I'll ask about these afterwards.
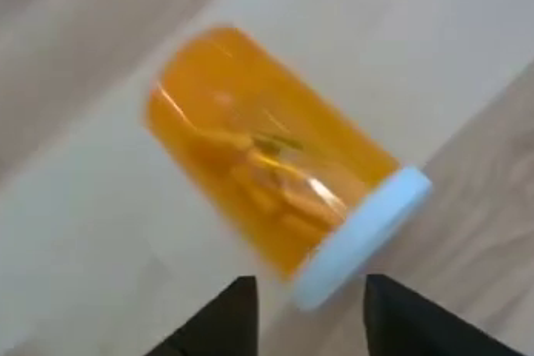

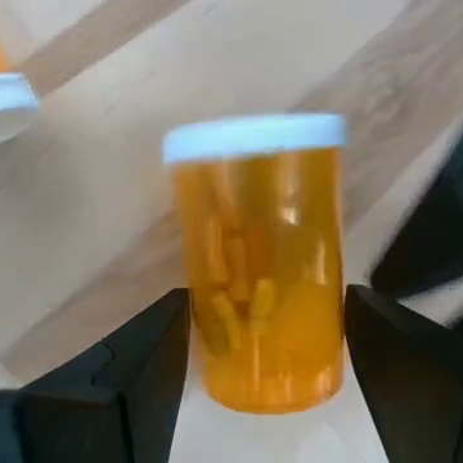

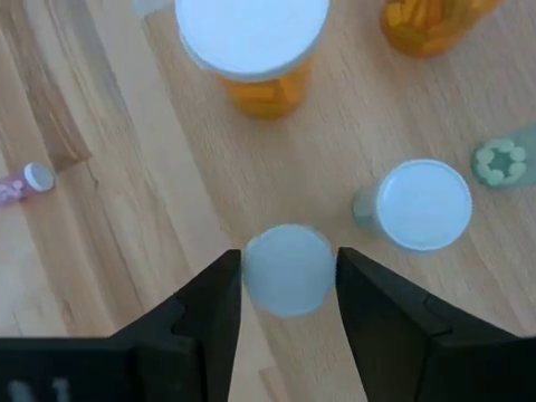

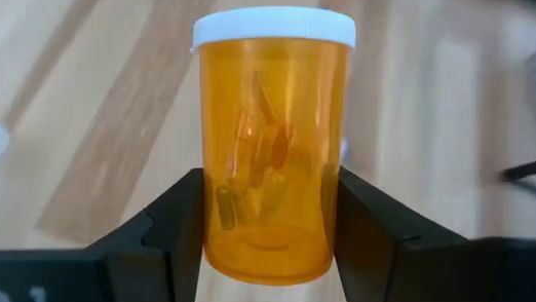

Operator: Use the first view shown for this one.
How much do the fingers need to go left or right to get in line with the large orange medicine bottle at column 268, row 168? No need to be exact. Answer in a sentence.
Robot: To be in line with the large orange medicine bottle at column 268, row 168, the fingertips should slide 0.01 meters to the left.
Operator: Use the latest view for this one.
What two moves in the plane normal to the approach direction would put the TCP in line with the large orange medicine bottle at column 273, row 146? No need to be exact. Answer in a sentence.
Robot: Aligning the claw with the large orange medicine bottle at column 273, row 146 in the tool frame takes 0.00 meters to the right and 0.02 meters up.
